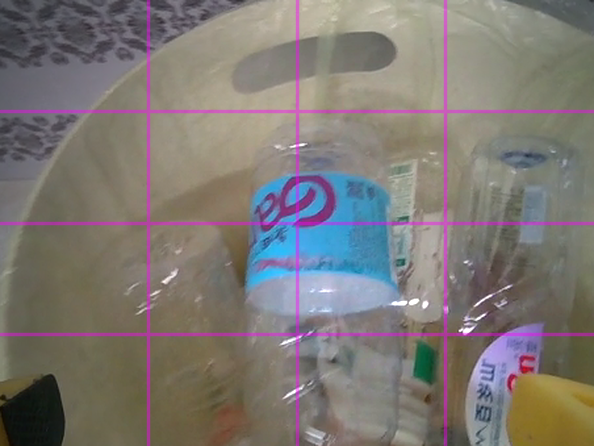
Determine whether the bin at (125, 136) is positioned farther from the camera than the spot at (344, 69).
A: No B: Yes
A: No

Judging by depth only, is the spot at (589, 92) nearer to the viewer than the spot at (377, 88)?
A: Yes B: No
A: Yes

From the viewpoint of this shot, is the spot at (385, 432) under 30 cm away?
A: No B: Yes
B: Yes

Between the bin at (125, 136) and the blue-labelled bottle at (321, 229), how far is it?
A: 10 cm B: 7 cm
A: 10 cm

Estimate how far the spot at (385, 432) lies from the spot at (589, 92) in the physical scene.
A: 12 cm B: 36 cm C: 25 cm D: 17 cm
D: 17 cm

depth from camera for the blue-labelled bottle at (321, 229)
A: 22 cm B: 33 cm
A: 22 cm

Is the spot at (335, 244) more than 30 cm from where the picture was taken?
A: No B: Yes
A: No

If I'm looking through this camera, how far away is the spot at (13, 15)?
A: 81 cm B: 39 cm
B: 39 cm

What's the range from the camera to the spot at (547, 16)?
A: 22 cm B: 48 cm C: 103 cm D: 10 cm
A: 22 cm

